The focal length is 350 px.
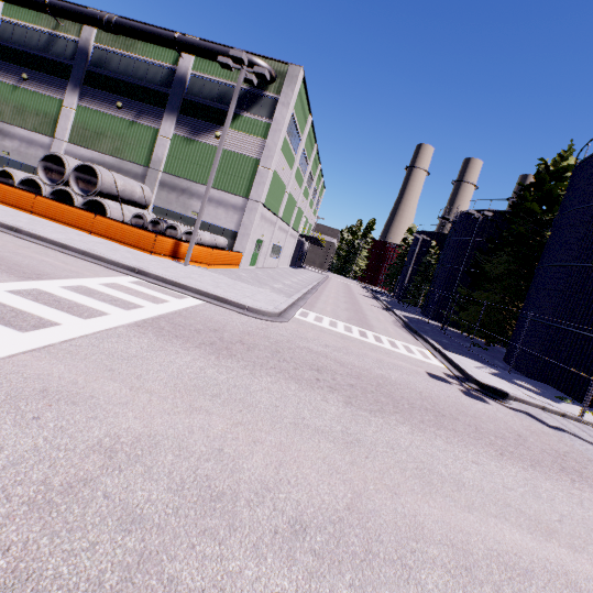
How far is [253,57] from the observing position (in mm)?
23365

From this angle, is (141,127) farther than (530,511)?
Yes

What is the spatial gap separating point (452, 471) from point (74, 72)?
34.6 metres

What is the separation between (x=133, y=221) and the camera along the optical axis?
20981mm

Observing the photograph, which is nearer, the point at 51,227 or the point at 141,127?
the point at 51,227

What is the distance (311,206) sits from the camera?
181 ft

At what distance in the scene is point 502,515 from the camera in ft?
16.3

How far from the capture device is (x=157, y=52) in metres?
25.7

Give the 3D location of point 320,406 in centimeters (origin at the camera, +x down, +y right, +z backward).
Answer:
(204, 46, -665)

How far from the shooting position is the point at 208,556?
9.89 feet

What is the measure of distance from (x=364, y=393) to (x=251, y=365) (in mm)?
2686

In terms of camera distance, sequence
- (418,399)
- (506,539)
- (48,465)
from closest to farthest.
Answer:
1. (48,465)
2. (506,539)
3. (418,399)

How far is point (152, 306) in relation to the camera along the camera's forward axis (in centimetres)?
966

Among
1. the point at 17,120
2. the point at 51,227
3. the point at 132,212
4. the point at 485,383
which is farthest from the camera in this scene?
the point at 17,120

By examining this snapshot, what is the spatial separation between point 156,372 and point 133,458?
222 cm

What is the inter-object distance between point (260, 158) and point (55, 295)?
2029cm

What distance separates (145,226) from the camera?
20.8 metres

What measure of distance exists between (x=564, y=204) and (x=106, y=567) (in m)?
24.9

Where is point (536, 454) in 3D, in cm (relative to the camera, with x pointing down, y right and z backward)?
(344, 523, -771)

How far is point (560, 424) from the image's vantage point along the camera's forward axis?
1059 centimetres

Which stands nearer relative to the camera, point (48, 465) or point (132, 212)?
point (48, 465)

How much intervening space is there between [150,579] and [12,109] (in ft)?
120

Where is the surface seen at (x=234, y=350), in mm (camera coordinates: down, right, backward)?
(1229, -1419, -8239)
